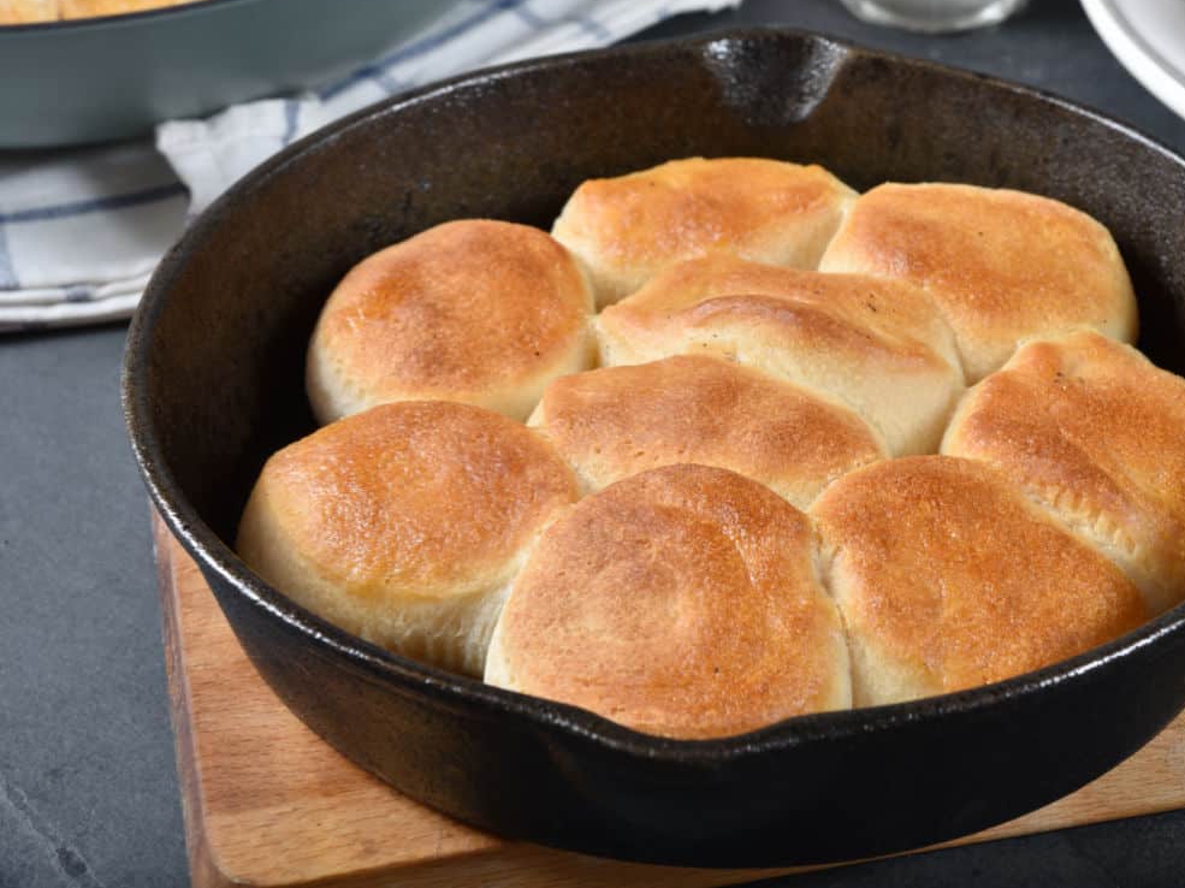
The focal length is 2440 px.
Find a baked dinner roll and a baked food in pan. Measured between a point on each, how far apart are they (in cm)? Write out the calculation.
Baked dinner roll: at (801, 338), depth: about 56.4 cm
Baked food in pan: at (752, 455), depth: about 54.1 cm
Offset across the image: about 2.9 cm
Depth offset = 56.4 - 54.1 = 2.3 cm
Total distance = sqrt(offset across the image^2 + depth offset^2) = sqrt(2.9^2 + 2.3^2) = 3.7 cm
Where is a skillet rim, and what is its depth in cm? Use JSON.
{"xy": [788, 728], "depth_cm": 46.0}
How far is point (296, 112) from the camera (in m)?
0.754
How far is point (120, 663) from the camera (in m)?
0.614
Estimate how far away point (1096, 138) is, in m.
0.629
